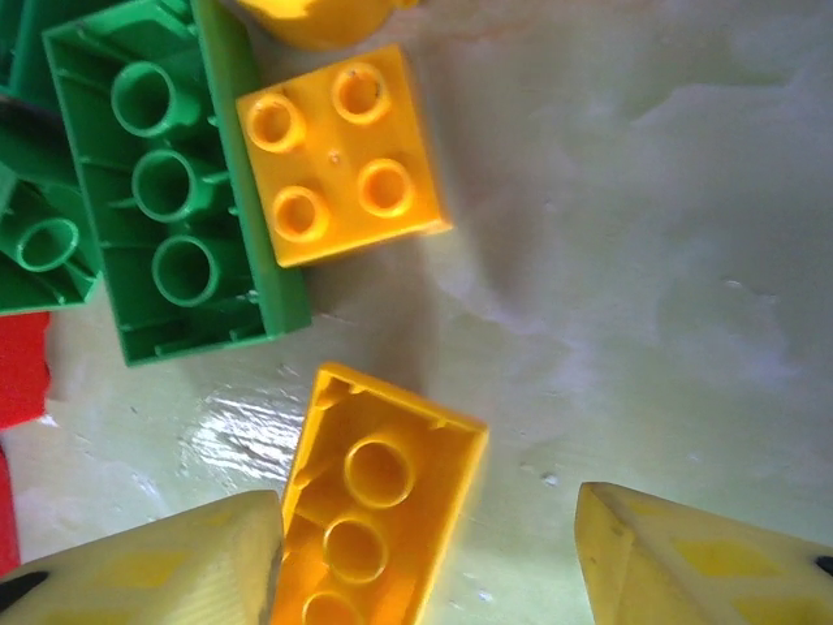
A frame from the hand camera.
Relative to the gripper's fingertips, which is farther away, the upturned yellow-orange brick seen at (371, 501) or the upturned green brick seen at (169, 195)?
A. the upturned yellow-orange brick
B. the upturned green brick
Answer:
B
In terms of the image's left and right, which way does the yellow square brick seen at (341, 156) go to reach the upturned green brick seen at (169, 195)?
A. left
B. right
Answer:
A
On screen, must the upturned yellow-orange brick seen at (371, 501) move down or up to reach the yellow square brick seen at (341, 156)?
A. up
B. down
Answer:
A
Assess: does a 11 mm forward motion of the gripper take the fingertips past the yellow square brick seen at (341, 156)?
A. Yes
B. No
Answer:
B
